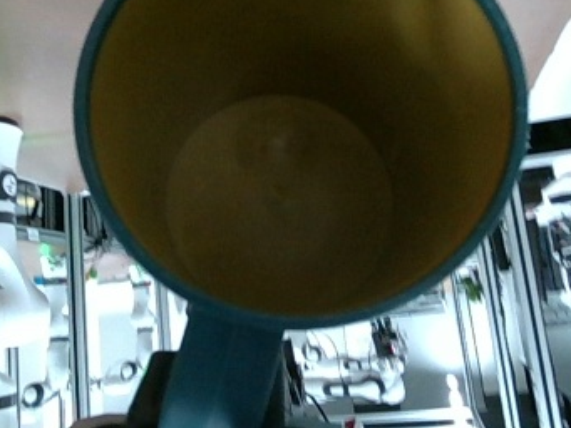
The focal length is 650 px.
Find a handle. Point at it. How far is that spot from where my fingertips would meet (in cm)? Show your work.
Where the fingertips would meet: pixel (215, 412), depth ≈ 16.4 cm
Handle: pixel (218, 387), depth ≈ 12.3 cm
Ahead = object depth - fingertip depth = 12.3 - 16.4 = -4.1 cm
Right of the fingertips ≈ 0.3 cm
Down from the fingertips ≈ -2.1 cm
Straight-line distance = sqrt(ahead^2 + right^2 + down^2) = sqrt((-4.1)^2 + 0.3^2 + (-2.1)^2) = 4.6 cm
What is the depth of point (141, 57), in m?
0.149
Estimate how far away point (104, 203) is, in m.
0.117
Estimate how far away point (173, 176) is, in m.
0.206
